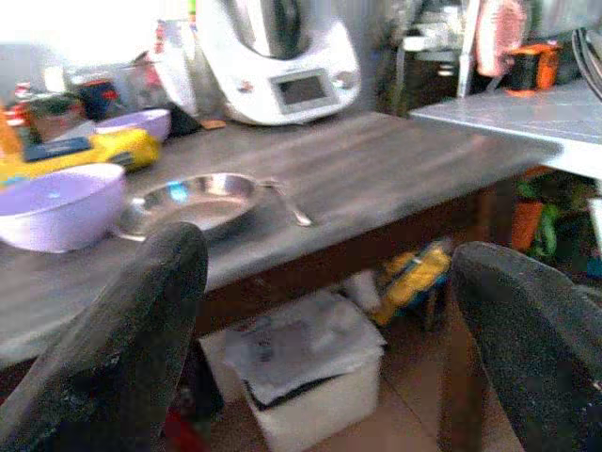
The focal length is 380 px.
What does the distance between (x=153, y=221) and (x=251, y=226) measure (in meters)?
0.116

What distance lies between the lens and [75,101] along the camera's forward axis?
2.406 ft

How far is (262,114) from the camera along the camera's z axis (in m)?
0.705

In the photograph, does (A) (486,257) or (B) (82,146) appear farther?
(B) (82,146)

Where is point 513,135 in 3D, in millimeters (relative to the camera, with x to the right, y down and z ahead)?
(311, -133, 561)

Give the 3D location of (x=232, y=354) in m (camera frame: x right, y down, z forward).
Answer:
(-0.160, 0.294, 0.863)

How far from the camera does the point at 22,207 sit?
0.420 m

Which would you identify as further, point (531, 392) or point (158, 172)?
point (158, 172)

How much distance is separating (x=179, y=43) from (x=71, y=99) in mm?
261

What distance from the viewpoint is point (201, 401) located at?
3.325 ft

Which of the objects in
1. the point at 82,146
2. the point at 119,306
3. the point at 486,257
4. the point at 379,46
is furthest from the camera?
the point at 379,46

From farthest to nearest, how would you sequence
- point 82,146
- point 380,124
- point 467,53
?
point 467,53, point 380,124, point 82,146

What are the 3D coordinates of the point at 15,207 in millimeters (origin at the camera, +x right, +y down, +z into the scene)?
(-316, -19, 415)

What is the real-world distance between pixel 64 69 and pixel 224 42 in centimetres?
34.1

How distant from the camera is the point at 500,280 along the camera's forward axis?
8.0 cm

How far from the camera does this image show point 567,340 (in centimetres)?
6.2

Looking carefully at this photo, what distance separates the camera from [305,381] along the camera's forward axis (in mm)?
795

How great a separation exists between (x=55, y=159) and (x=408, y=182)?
1.664 ft

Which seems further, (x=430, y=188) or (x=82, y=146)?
(x=82, y=146)

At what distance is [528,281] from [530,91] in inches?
32.75

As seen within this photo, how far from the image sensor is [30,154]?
1.858 feet

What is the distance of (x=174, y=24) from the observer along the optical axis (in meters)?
0.835

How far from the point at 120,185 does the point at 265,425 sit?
0.655 m
